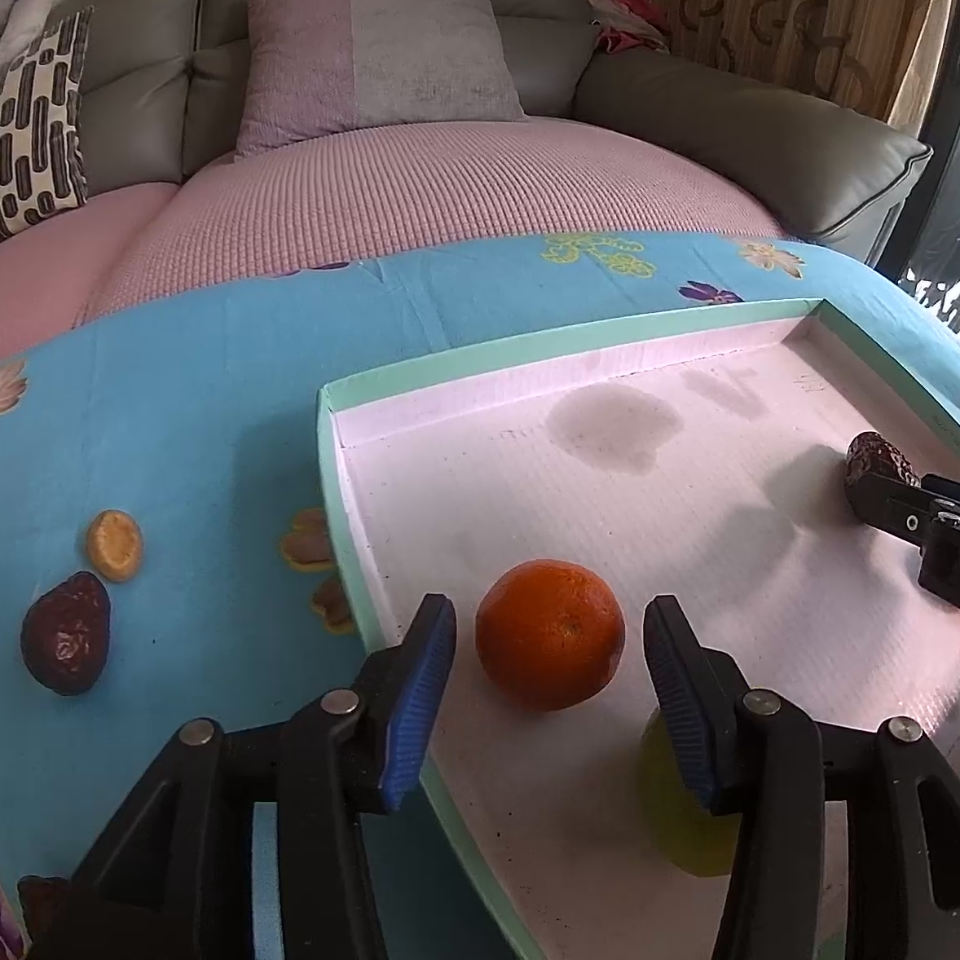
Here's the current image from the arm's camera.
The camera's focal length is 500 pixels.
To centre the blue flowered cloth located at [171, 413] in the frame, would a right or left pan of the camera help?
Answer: left
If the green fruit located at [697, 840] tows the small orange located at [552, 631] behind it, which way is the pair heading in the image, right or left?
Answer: right
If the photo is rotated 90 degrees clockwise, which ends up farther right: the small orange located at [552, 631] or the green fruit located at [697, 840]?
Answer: the small orange
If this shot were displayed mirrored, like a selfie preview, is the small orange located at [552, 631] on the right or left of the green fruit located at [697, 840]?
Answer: right
